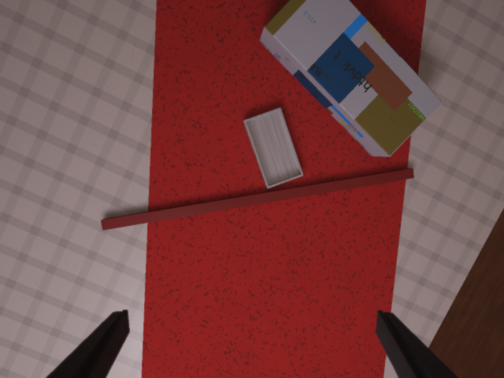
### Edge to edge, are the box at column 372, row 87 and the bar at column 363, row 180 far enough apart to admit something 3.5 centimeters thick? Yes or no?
No

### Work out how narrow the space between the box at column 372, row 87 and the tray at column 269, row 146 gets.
3.0 centimeters

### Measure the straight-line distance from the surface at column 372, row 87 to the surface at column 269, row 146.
10.1 centimeters

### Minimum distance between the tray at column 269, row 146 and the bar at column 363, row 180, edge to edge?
0.4 centimeters

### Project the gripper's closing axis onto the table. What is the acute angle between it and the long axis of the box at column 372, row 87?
44°

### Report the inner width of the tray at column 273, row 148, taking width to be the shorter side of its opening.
3.2 centimeters

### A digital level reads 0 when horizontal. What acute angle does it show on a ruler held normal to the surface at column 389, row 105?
90°

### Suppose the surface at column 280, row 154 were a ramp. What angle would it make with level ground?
0°

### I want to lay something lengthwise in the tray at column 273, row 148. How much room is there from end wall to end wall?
6.2 centimeters

